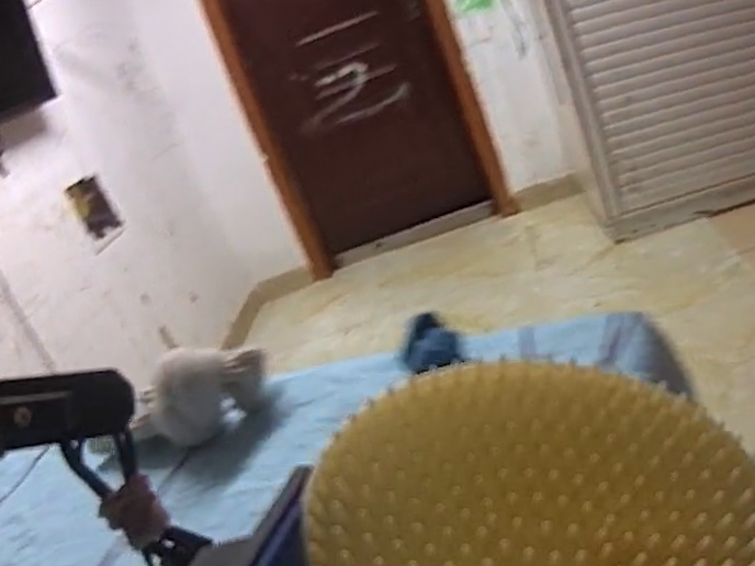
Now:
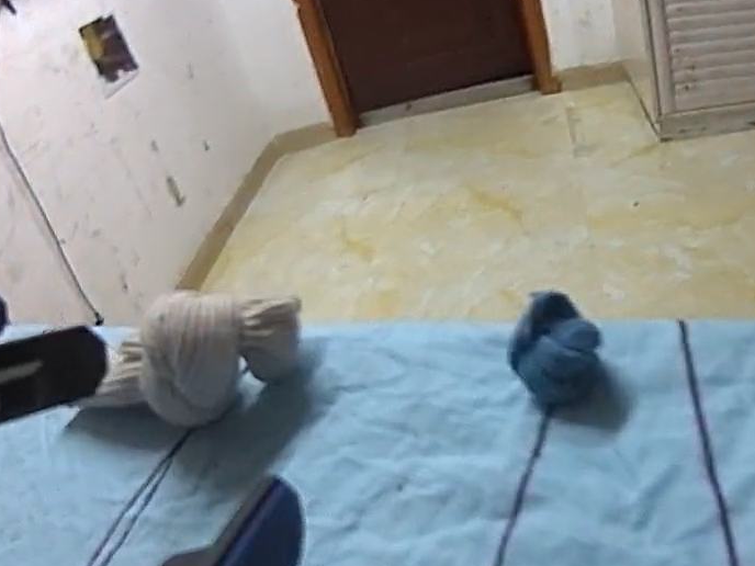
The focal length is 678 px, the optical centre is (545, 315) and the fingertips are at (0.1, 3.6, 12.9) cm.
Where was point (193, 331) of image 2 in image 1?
[190, 368]
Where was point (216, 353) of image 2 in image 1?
[207, 383]
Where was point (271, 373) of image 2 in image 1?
[248, 404]
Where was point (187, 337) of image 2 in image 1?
[185, 371]
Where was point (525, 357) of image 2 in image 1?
[411, 357]
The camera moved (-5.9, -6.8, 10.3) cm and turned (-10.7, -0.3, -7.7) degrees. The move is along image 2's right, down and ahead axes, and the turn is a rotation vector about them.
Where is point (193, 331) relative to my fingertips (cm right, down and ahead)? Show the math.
Same point in image 1: (190, 368)
Lens distortion: noticeable, but triangulation still works here
With the camera's turn undone = (190, 368) rotated by (10.7, 0.3, 7.7) degrees = (196, 193)
Disparity in y = 193 - 331 = -138 px
Pixels from centre = 193 - 315 = -122 px
Depth = (focal length * move down - pixels from centre * move ahead) / disparity = (678 * (-6.8) - (-122) * 10.3) / (-138) = (-4610.4 - (-1256.6)) / (-138) = -3353.8 / (-138) = 24.3 cm
Right of the camera: about -14.0 cm
Down from the camera: about 0.6 cm
Offset = (right, down, depth) - fingertips = (-14.0, 0.6, 24.3) - (0.1, 3.6, 12.9) = (-14.1, -3.0, 11.4) cm
Is that point where the fingertips would close? no
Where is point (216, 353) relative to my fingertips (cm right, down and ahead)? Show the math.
Same point in image 1: (207, 383)
Lens distortion: noticeable, but triangulation still works here
With the camera's turn undone = (207, 383) rotated by (10.7, 0.3, 7.7) degrees = (212, 211)
Disparity in y = 211 - 353 = -142 px
Pixels from centre = 211 - 315 = -104 px
Depth = (focal length * move down - pixels from centre * move ahead) / disparity = (678 * (-6.8) - (-104) * 10.3) / (-142) = (-4610.4 - (-1071.2)) / (-142) = -3539.2 / (-142) = 24.9 cm
Right of the camera: about -13.2 cm
Down from the camera: about 1.5 cm
Offset = (right, down, depth) - fingertips = (-13.2, 1.5, 24.9) - (0.1, 3.6, 12.9) = (-13.3, -2.1, 12.0) cm
Is that point where the fingertips would close? no
